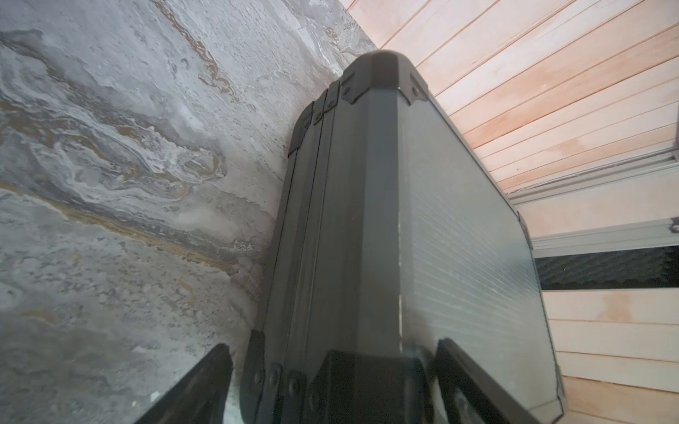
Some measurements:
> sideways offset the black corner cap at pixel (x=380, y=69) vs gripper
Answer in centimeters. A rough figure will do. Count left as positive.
-3
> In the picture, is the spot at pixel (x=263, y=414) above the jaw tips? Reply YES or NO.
NO.
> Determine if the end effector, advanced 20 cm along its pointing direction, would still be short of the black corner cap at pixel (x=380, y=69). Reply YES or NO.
NO.
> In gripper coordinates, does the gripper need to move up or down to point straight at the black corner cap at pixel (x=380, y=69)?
up
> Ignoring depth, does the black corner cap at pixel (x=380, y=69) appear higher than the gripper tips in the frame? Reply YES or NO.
YES.
